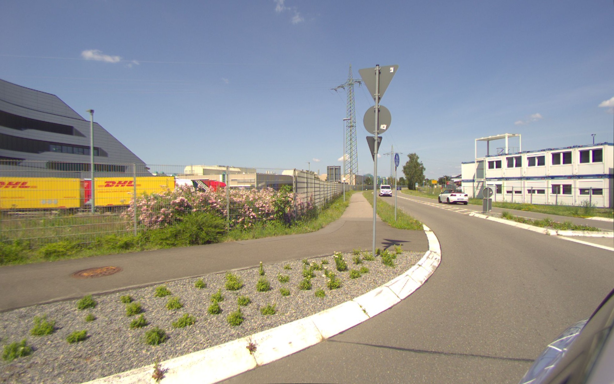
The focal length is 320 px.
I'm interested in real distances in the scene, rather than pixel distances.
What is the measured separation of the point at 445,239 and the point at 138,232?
8403 millimetres

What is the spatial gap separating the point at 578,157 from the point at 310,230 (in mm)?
31961

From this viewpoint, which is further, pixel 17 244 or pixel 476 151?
pixel 476 151

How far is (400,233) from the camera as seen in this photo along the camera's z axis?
33.8ft

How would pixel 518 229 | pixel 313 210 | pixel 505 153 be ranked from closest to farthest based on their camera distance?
1. pixel 518 229
2. pixel 313 210
3. pixel 505 153

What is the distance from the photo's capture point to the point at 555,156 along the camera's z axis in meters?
31.9

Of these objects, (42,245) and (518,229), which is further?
(518,229)

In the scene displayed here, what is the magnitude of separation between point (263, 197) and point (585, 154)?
33619 mm

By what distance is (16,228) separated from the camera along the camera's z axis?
23.7ft

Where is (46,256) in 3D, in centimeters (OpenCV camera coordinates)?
(-521, 133, 646)

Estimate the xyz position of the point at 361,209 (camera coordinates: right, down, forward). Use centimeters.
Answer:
(420, 144, 2289)

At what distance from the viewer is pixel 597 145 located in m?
28.3

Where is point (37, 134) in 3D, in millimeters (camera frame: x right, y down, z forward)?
(-55175, -10852, 66126)

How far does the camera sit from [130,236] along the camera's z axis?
762 centimetres

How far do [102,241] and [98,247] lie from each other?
271 millimetres

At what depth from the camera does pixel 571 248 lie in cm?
794

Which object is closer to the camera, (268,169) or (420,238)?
(420,238)

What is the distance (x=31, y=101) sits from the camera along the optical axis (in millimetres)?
66618

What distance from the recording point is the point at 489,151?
149 ft

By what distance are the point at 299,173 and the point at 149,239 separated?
5648mm

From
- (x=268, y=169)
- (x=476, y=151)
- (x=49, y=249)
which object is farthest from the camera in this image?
(x=476, y=151)

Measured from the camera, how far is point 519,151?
34984 millimetres

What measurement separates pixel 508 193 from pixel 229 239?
37791 millimetres
